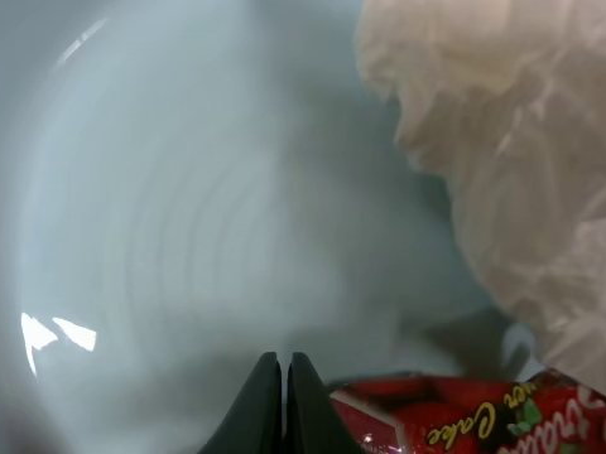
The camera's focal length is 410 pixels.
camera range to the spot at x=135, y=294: 0.095 m
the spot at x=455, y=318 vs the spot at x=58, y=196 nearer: the spot at x=58, y=196
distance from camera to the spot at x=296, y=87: 0.104 m
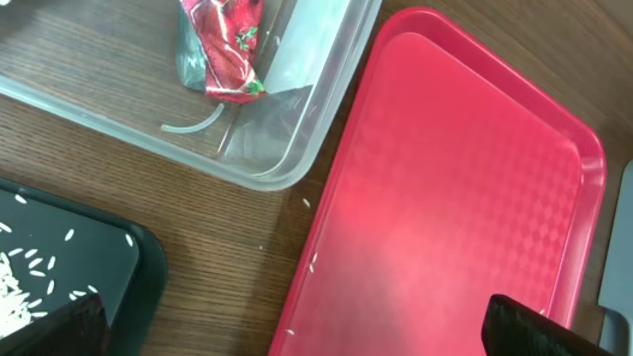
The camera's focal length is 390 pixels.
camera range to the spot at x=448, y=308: 0.320 m
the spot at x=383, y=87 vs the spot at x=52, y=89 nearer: the spot at x=52, y=89
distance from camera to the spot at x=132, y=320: 0.207 m
